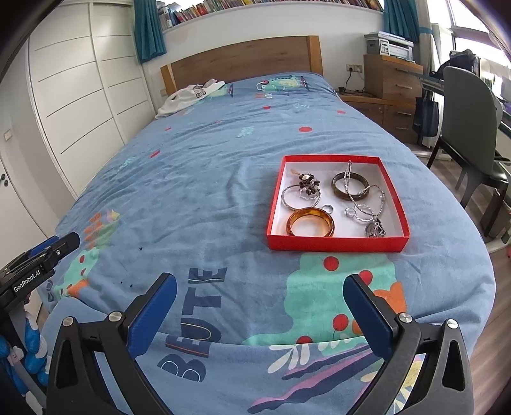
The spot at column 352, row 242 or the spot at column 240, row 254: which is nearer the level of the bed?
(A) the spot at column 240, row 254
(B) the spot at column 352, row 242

A

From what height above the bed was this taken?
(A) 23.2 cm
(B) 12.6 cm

A

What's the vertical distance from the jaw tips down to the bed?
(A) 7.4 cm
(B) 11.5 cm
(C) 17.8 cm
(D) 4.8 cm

B

